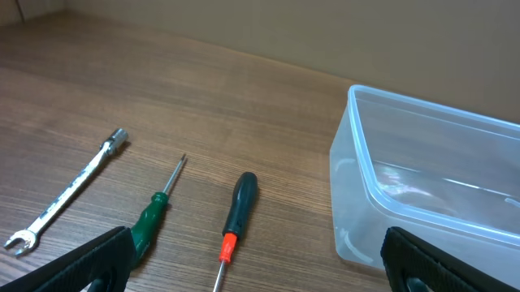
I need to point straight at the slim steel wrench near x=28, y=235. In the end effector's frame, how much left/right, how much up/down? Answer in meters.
0.182 left, 0.081 down

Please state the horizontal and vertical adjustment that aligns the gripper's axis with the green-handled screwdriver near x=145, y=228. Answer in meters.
0.096 left, 0.086 down

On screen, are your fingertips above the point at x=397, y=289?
yes

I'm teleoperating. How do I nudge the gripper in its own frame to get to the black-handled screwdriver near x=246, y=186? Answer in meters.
0.014 left, 0.083 down, 0.153 forward

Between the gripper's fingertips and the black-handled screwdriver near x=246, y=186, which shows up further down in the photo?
the gripper's fingertips

